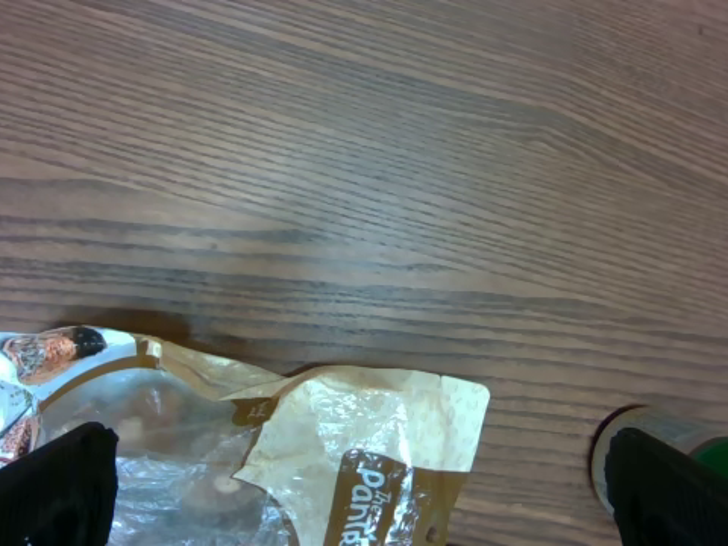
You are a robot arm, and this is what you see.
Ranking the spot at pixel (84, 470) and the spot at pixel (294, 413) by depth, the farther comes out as the spot at pixel (294, 413).
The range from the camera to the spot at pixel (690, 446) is 0.215 m.
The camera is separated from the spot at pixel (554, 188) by 0.272 m.
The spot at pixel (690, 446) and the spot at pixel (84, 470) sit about 0.238 m from each other.
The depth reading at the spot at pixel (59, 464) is 0.076 m.
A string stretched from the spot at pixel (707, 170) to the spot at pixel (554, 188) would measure 0.100 m.
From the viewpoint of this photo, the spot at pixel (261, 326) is 0.248 m away.
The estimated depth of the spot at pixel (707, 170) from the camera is 0.287 m.
